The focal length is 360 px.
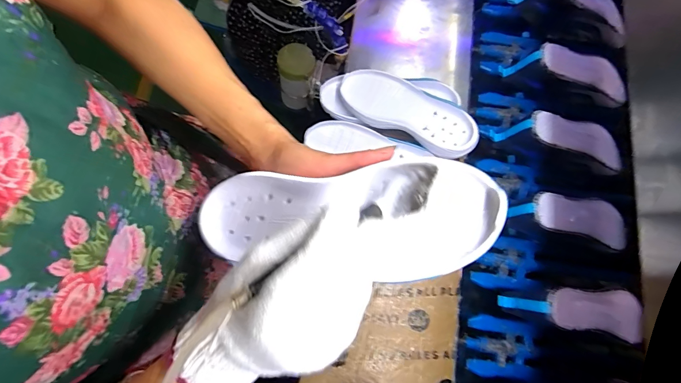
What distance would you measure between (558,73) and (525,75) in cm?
5.4

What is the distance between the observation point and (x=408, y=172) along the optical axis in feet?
0.854

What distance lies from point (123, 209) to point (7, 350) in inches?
3.49

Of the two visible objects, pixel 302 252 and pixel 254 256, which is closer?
pixel 302 252

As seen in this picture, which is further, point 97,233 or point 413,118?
point 413,118

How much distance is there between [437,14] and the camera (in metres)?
0.731

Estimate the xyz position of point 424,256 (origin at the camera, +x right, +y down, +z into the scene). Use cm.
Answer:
(6.2, 4.8, 26.2)

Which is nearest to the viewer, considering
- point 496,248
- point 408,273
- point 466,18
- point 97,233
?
point 97,233

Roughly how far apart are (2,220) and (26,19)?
0.095 meters

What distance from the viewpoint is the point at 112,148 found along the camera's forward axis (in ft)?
0.713

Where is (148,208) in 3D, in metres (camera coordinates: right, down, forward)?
(-0.138, 0.012, 0.257)

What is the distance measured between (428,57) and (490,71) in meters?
0.142

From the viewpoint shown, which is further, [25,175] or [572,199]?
[572,199]

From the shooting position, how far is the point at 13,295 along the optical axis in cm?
16.4

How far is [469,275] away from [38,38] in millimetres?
633

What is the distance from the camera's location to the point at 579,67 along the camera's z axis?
0.653 m

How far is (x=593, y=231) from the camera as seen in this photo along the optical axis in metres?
0.582

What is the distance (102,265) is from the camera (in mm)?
216

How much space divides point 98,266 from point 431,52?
66.6 centimetres

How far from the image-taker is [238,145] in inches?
13.33

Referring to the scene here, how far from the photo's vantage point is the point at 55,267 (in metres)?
0.183

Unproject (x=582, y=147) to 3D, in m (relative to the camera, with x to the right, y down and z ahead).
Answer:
(0.414, -0.075, 0.610)

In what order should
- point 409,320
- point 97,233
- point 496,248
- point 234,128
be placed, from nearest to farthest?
point 97,233 → point 234,128 → point 409,320 → point 496,248
